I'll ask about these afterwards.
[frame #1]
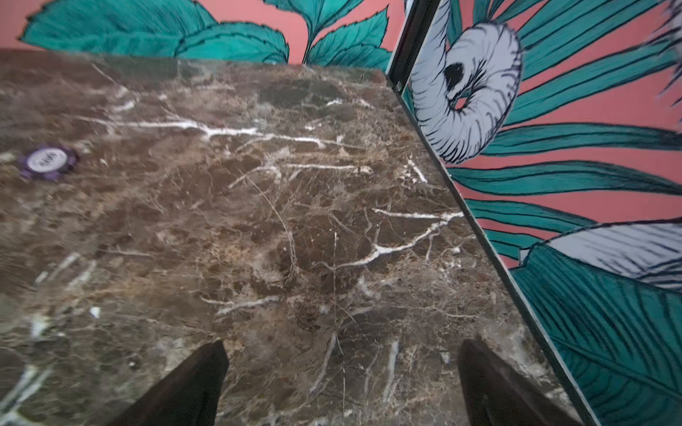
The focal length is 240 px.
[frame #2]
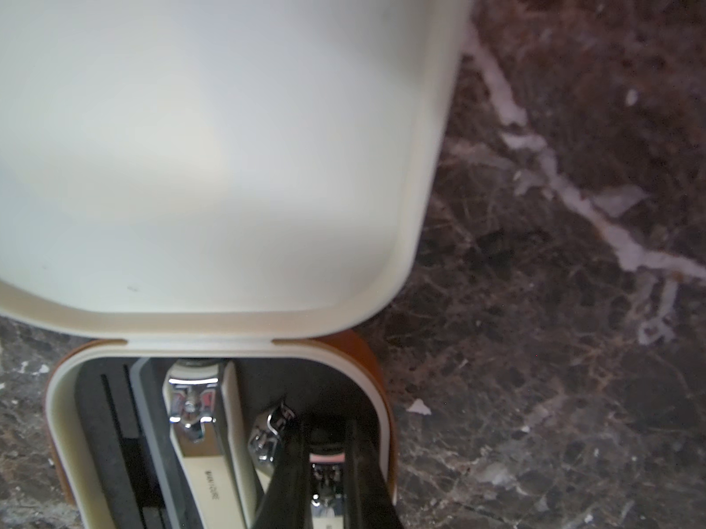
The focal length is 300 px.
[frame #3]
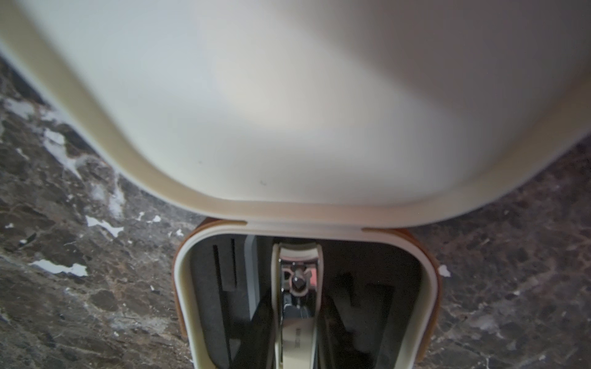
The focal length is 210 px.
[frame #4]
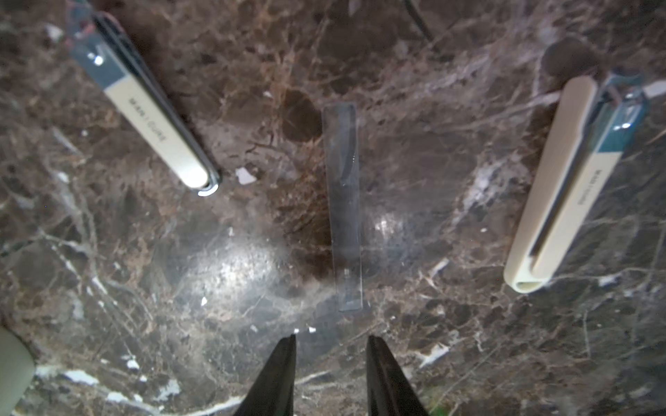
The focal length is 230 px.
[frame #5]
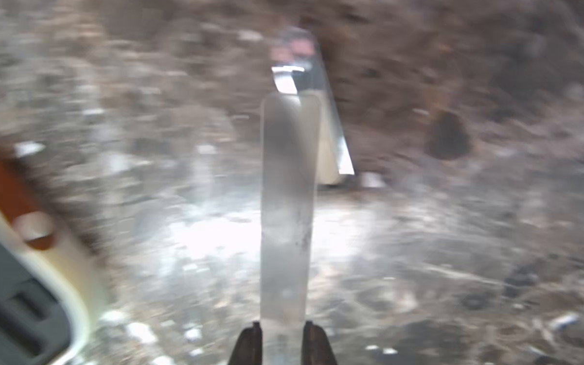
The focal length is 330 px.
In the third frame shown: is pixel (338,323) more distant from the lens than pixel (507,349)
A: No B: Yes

A: No

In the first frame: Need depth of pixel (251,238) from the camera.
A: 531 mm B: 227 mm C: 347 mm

B: 227 mm

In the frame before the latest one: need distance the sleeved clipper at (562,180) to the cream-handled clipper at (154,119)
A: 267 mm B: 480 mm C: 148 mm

C: 148 mm

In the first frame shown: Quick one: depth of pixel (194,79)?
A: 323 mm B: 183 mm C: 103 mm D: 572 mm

A: 323 mm

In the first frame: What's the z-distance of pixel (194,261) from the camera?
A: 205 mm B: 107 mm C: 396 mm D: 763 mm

A: 205 mm

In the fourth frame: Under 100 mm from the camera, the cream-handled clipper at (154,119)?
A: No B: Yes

B: Yes

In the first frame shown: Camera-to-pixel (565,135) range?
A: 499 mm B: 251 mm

B: 251 mm

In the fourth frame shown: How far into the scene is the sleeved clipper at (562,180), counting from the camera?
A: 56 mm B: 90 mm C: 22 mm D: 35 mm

B: 90 mm

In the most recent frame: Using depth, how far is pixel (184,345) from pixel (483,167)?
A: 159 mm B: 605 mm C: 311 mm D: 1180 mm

A: 159 mm

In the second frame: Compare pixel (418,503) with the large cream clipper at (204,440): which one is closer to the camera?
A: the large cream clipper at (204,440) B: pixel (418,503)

A: the large cream clipper at (204,440)

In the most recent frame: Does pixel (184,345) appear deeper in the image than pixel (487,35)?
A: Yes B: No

A: Yes

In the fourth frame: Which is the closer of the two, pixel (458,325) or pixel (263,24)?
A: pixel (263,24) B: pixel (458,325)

A: pixel (263,24)

